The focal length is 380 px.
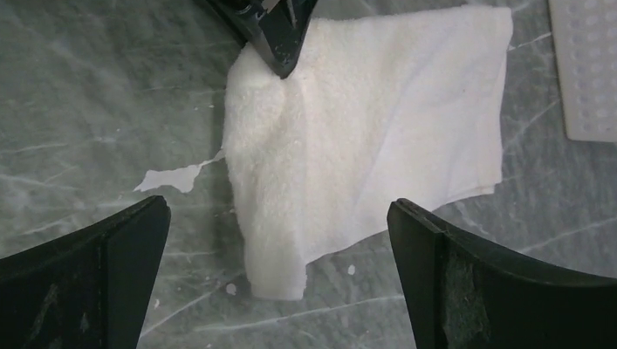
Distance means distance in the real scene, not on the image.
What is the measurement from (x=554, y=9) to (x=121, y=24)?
39.6cm

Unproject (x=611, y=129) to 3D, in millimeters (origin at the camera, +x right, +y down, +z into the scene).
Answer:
(293, -44, 374)

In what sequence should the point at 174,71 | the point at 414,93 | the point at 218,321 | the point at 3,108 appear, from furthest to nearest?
1. the point at 414,93
2. the point at 218,321
3. the point at 174,71
4. the point at 3,108

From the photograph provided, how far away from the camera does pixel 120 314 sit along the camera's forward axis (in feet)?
0.35

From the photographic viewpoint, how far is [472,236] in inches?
3.93

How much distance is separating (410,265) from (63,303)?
9.6 centimetres

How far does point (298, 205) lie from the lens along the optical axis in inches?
8.44

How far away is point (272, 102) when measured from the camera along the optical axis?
8.74 inches

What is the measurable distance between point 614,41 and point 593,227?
0.738 ft

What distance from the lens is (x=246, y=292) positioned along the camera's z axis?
25.4 centimetres

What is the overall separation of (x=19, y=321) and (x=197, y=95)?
17.6 centimetres

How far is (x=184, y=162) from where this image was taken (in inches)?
8.91

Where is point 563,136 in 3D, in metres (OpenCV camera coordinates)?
(0.274, -0.041, 0.415)

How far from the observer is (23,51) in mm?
182

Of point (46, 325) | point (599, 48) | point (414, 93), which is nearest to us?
point (46, 325)

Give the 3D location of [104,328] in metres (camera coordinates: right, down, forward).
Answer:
(-0.054, 0.041, 0.099)

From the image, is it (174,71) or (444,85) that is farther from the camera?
(444,85)

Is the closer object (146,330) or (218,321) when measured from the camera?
(146,330)

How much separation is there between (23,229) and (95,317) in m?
0.13

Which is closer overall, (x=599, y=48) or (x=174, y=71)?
(x=174, y=71)

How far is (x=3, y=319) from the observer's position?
0.211 ft

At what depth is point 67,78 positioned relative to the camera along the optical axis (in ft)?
0.63

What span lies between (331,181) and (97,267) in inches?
6.99
